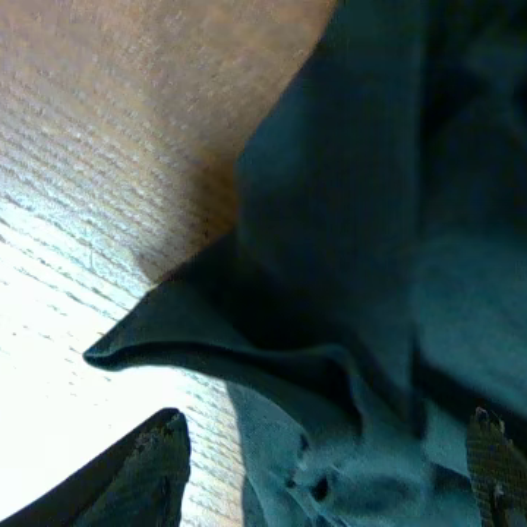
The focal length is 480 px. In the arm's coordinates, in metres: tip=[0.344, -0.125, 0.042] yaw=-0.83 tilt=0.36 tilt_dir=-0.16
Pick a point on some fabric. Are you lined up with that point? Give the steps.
Fabric: pixel (507, 249)
Where the gripper would land: (307, 395)
Gap right in the image ≈ 0.074 m
Gap up in the image ≈ 0.025 m
Image right, in the arm's axes = (cos(yaw), sin(yaw)) = (cos(-0.83), sin(-0.83)) = (0.675, -0.738)
Image up, in the arm's axes = (-sin(yaw), cos(yaw)) = (0.738, 0.675)
Move = gap right * image right + gap up * image up = 0.074 * (0.675, -0.738) + 0.025 * (0.738, 0.675) = (0.068, -0.038) m
Target = tip + move = (0.344, -0.125) + (0.068, -0.038) = (0.412, -0.163) m
Distance to move = sqrt(0.068^2 + (-0.038)^2) = 0.078 m
Lined up (within 0.02 m)? 0.078 >= 0.02, so no
